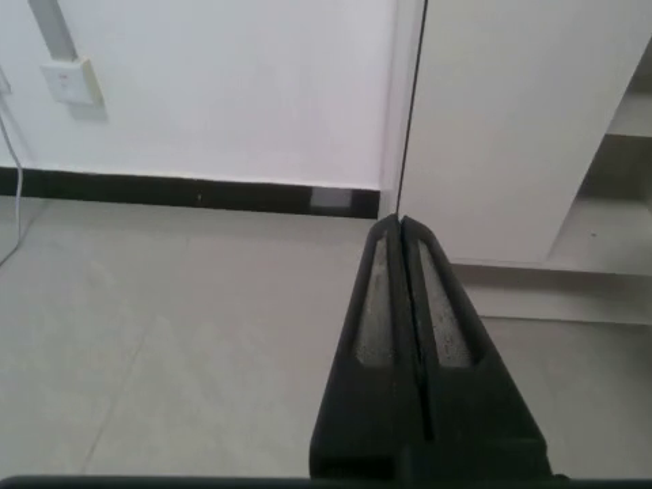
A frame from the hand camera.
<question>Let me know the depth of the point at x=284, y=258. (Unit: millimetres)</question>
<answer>Roughly 732 mm.</answer>
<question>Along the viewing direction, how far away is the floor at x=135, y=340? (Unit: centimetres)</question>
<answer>About 62.2 cm from the camera.</answer>
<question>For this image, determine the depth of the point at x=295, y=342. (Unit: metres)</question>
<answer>About 0.622 m.</answer>
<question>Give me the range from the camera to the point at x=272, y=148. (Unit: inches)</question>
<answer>Its depth is about 28.9 in.</answer>
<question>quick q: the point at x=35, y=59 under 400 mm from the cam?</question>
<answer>no</answer>
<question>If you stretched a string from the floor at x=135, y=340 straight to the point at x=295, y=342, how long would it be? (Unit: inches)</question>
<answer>It comes to 8.6 in.</answer>
